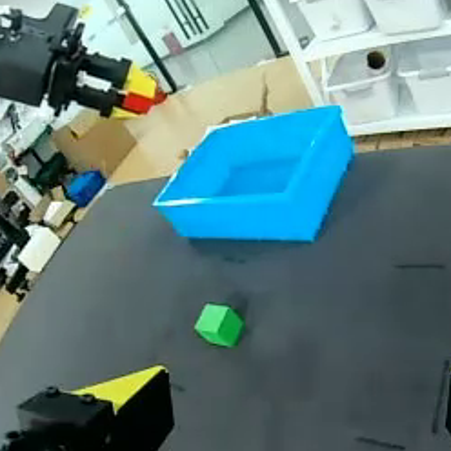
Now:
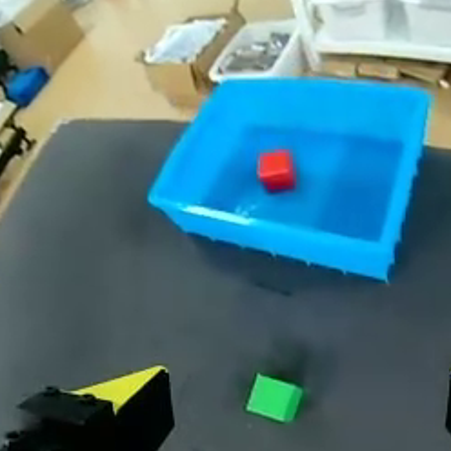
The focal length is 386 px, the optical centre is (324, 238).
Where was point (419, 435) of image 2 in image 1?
[328, 346]
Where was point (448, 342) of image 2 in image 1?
[357, 273]
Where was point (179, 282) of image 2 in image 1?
[175, 268]
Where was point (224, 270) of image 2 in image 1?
[207, 254]
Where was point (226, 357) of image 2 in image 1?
[197, 308]
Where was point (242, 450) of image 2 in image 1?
[195, 372]
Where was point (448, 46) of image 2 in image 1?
out of view
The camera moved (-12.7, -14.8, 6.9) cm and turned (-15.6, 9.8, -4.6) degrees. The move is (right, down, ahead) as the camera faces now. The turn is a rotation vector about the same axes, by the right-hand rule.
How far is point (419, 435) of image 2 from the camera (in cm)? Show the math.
Match in image 1: (328, 346)
Lens distortion: too large to triangulate
Depth by eye ≈ 25.7 cm
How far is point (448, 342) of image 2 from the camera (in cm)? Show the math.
Match in image 1: (357, 273)
Lens distortion: too large to triangulate
Depth by eye ≈ 28.6 cm
